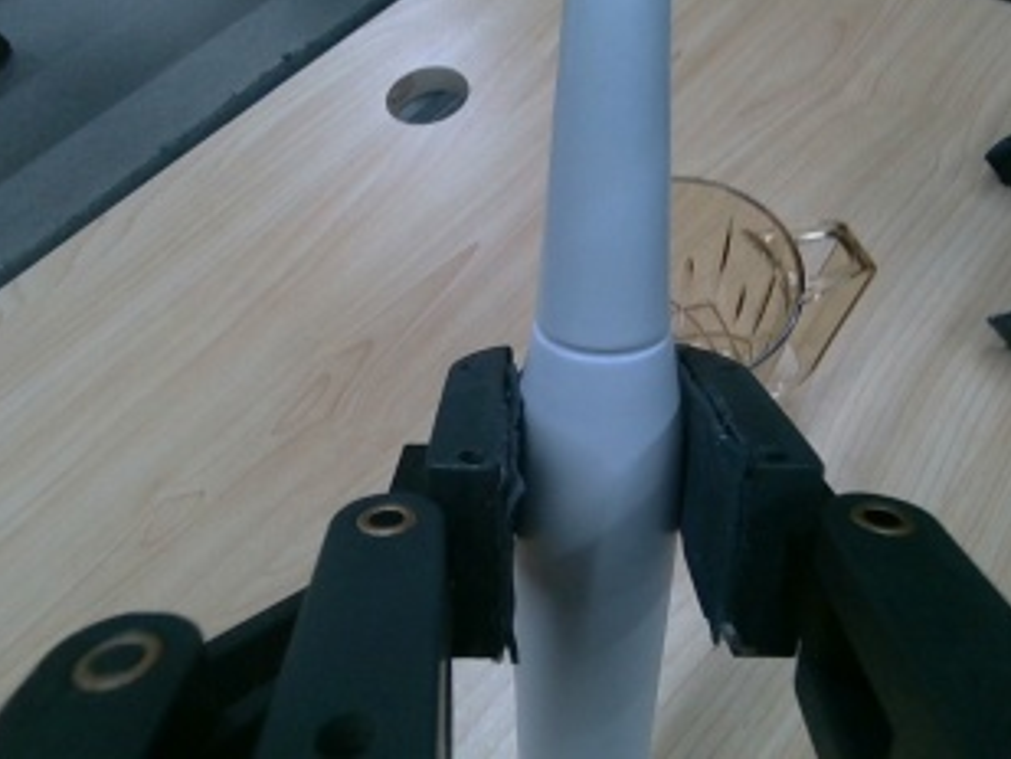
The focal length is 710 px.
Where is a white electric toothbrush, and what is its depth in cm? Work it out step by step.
Position in the image: (600, 381)
Edges: (528, 365), (675, 367)
Apparent span = √((675 - 528)² + (367 - 365)²) = 147 px
True span ≈ 1.9 cm
Depth = focal length × true span / apparent span = 710 × 1.9 / 147 = 9.2 cm
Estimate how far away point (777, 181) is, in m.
0.354
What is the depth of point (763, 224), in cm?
22.3
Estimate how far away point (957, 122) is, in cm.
35.9
